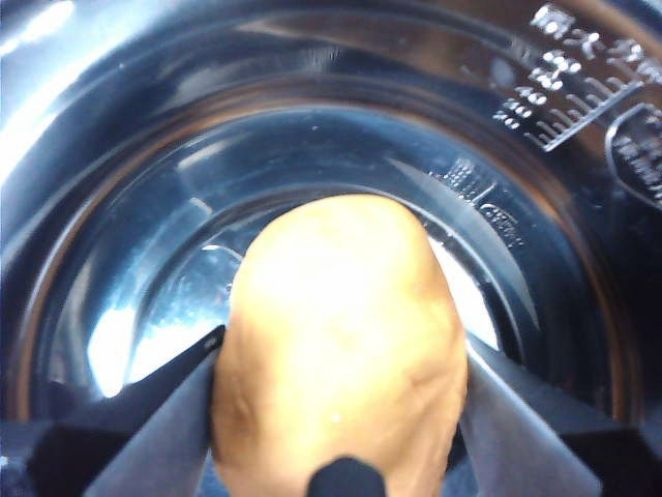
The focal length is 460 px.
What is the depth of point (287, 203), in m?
0.16
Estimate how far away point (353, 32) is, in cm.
10.2
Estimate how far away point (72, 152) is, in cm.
11.6
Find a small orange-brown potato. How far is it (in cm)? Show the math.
Location: (343, 359)
Edges: (339, 196), (339, 456)
Span in pixels = 456 - 196 = 260 px
Real span ≈ 5.5 cm
Distance from the camera = focal length × real span / span in pixels = 460 × 5.5 / 260 = 9.7 cm
